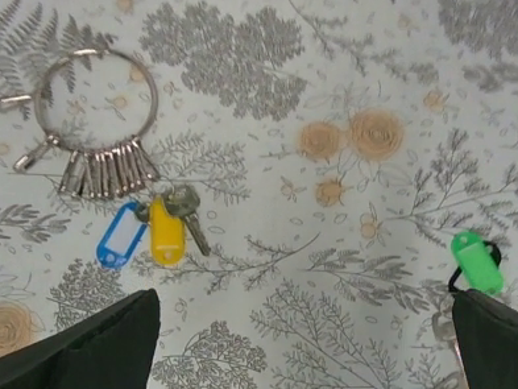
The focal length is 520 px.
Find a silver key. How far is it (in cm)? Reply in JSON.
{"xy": [181, 202], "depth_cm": 35.8}
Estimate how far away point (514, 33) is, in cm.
39.5
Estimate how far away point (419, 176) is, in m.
0.37
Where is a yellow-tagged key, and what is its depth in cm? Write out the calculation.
Pixel: (166, 228)
Opposite edges: (151, 231), (184, 230)
Apparent size = sqrt((184 - 151)**2 + (231 - 230)**2) = 33 px
Real size ~ 2.2 cm
Distance from the camera = focal length * real size / apparent size = 520 * 2.2 / 33 = 34.7 cm
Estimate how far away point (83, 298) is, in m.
0.35
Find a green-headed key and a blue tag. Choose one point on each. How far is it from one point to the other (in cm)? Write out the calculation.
Green-headed key: pixel (483, 274), depth ~ 35.4 cm
Blue tag: pixel (116, 248), depth ~ 35.1 cm
Offset in the image plane ~ 25.1 cm
Depth offset = 35.4 - 35.1 = 0.3 cm
Straight-line distance = sqrt(offset in the image plane**2 + depth offset**2) = sqrt(25.1**2 + 0.3**2) = 25.1 cm
